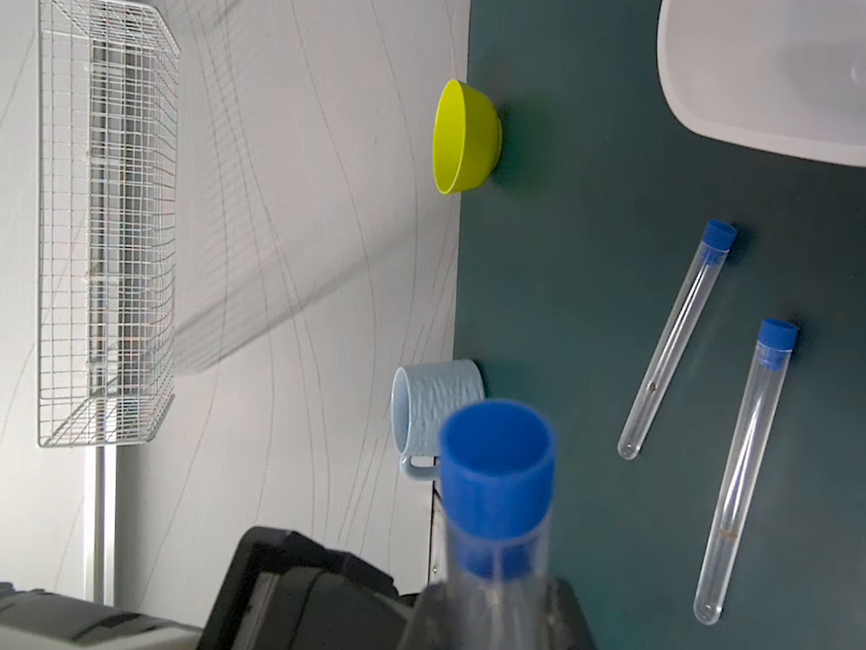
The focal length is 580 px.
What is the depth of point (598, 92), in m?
0.436
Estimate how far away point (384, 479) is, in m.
0.751
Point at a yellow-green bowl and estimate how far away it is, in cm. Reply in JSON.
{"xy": [466, 116], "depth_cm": 57.3}
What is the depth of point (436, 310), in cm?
75.5
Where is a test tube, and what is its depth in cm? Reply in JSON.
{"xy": [776, 338], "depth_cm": 27.1}
